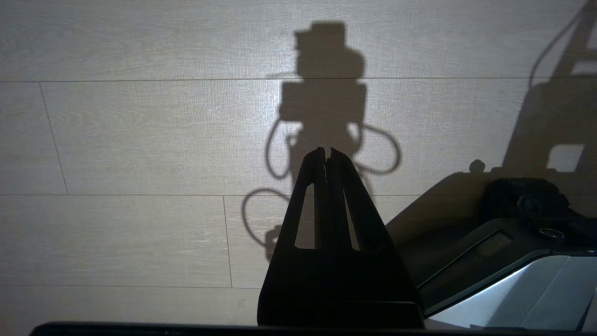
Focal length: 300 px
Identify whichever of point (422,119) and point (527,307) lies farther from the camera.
point (422,119)
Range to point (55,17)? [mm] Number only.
461
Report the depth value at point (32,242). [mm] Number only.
585
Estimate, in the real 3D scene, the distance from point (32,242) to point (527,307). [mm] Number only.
802
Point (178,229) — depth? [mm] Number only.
564
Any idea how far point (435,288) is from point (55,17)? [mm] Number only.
656
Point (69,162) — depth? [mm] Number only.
532
